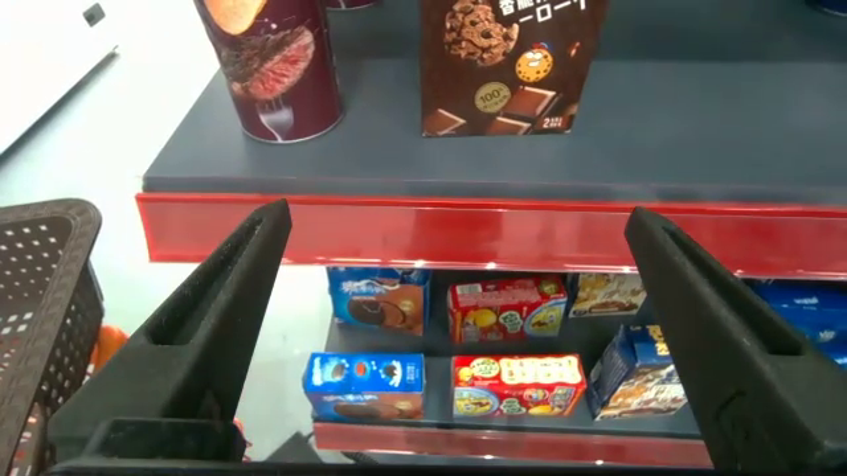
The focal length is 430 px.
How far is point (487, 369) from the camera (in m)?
0.499
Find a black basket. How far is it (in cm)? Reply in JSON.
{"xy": [50, 299], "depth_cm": 25.8}
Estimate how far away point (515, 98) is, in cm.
23.3
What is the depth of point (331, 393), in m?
0.487
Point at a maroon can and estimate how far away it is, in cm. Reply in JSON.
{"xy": [269, 33], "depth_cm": 20.2}
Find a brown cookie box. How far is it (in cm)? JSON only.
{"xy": [507, 48], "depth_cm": 21.3}
